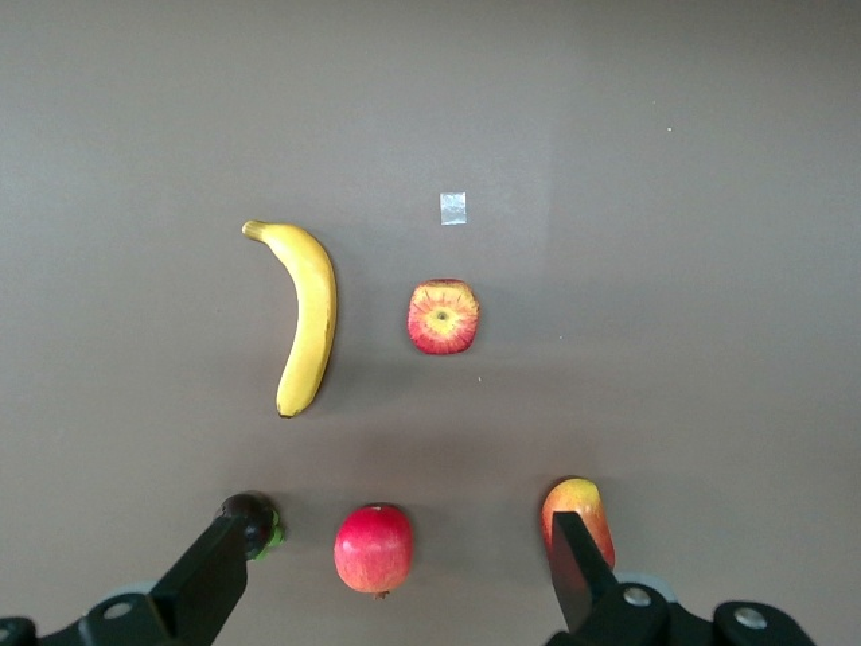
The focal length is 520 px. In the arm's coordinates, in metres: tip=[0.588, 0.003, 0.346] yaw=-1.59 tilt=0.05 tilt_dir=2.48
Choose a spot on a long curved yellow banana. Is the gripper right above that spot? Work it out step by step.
Long curved yellow banana: at (291, 242)
Spot straight below the gripper: (433, 356)
Error right in the picture: about -0.129 m
Error up in the picture: about 0.103 m
Picture right, in the arm's axes = (cos(yaw), sin(yaw)) = (cos(-1.59), sin(-1.59)) = (-0.019, -1.000)
Picture up, in the arm's axes = (-sin(yaw), cos(yaw)) = (1.000, -0.019)
Move = error right * picture right + error up * picture up = -0.129 * (-0.019, -1.000) + 0.103 * (1.000, -0.019) = (0.105, 0.127) m
Target = tip + move = (0.588, 0.003) + (0.105, 0.127) = (0.693, 0.130) m
Distance to move = sqrt(0.105^2 + 0.127^2) = 0.165 m
Lined up (within 0.02 m)? 0.165 >= 0.02, so no
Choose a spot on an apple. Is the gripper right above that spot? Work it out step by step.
Apple: at (444, 306)
Spot straight below the gripper: (433, 356)
Error right in the picture: about 0.010 m
Error up in the picture: about 0.045 m
Picture right, in the arm's axes = (cos(yaw), sin(yaw)) = (cos(-1.59), sin(-1.59)) = (-0.019, -1.000)
Picture up, in the arm's axes = (-sin(yaw), cos(yaw)) = (1.000, -0.019)
Move = error right * picture right + error up * picture up = 0.010 * (-0.019, -1.000) + 0.045 * (1.000, -0.019) = (0.045, -0.011) m
Target = tip + move = (0.588, 0.003) + (0.045, -0.011) = (0.633, -0.008) m
Distance to move = sqrt(0.045^2 + (-0.011)^2) = 0.046 m
Lined up (within 0.02 m)? 0.046 >= 0.02, so no
